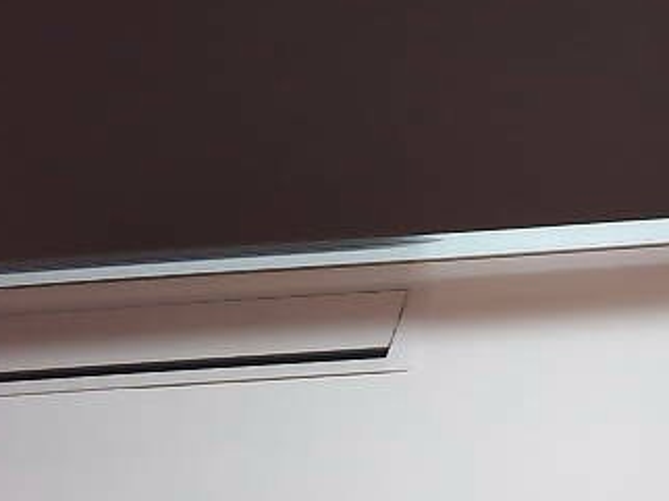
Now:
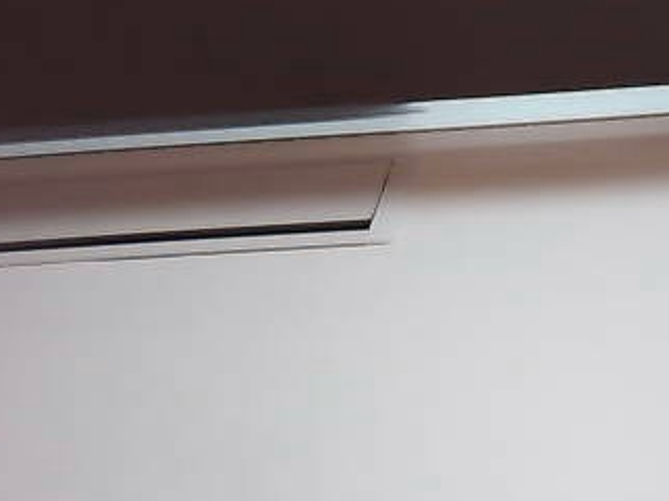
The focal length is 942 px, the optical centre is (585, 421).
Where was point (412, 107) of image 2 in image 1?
[427, 237]
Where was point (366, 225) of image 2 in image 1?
[383, 353]
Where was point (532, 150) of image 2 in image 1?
[542, 279]
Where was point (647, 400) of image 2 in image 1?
out of view
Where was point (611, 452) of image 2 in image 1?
out of view
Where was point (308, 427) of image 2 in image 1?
out of view
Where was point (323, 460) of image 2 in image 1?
out of view
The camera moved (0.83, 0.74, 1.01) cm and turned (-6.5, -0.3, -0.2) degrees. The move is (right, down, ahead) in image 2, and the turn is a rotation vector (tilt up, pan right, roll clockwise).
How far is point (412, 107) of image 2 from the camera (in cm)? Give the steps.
Match in image 1: (427, 237)
Lens distortion: small
Without the rotation = (427, 237) rotated by (6.5, 0.3, 0.2) degrees = (428, 123)
Disparity in x = 428 − 412 = 16 px
Pixels from centre = 428 − 585 = -157 px
Depth = (focal length × move right − pixels from centre × move ahead) ÷ disparity = (942 × 0.83 − (-157) × 1.01) ÷ 16 = (781.86 − (-158.57)) ÷ 16 = 940.43 ÷ 16 = 58.8 cm
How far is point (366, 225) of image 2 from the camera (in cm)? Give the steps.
Match in image 1: (383, 353)
Lens distortion: small
Without the rotation = (383, 353) rotated by (6.5, 0.3, 0.2) degrees = (386, 244)
Disparity in x = 386 − 366 = 20 px
Pixels from centre = 386 − 585 = -199 px
Depth = (focal length × move right − pixels from centre × move ahead) ÷ disparity = (942 × 0.83 − (-199) × 1.01) ÷ 20 = (781.86 − (-200.99)) ÷ 20 = 982.85 ÷ 20 = 49.1 cm
